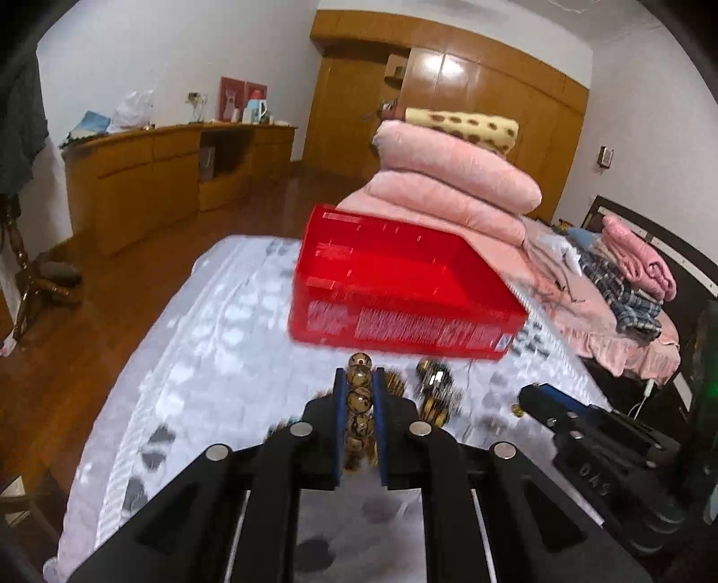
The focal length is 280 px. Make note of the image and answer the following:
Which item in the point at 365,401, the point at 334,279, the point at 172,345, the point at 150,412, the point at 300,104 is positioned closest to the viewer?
the point at 365,401

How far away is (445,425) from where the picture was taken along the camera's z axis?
0.208m

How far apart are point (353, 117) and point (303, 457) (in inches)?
157.65

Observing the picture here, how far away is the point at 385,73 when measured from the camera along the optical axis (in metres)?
2.523

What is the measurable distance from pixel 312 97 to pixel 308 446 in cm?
428.3

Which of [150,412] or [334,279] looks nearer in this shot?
[150,412]

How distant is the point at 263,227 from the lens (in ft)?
5.288

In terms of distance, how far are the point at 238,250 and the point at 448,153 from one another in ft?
2.560

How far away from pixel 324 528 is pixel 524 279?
869 mm

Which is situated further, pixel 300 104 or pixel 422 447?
pixel 300 104

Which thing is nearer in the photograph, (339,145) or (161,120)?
(161,120)

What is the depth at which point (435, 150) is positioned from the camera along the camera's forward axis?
2.647 feet

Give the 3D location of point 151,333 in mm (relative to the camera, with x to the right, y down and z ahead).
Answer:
(-202, 27, 211)

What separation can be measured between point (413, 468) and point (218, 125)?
199.0 centimetres

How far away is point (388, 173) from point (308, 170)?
9.718 ft

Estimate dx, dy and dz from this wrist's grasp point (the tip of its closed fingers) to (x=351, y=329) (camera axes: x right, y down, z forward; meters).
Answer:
(-0.007, -0.013, 0.114)

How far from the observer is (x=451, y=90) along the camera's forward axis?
91.44 inches

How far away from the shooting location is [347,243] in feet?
1.414

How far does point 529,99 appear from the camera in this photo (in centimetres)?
209.2

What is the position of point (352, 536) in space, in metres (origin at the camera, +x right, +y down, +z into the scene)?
(-0.004, 0.140, 0.124)

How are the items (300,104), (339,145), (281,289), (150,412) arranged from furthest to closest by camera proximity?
1. (339,145)
2. (300,104)
3. (281,289)
4. (150,412)

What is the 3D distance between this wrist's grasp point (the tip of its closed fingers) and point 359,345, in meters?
0.126

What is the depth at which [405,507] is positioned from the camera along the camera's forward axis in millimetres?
146

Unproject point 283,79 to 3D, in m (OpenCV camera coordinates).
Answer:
(-0.874, -2.599, 2.288)

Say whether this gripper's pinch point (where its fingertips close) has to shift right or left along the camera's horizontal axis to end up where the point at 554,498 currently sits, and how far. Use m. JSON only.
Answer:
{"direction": "right", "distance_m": 0.049}

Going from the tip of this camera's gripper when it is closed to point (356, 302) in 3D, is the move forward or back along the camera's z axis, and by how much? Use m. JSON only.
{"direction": "forward", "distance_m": 0.097}

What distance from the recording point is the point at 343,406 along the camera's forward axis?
9.9 centimetres
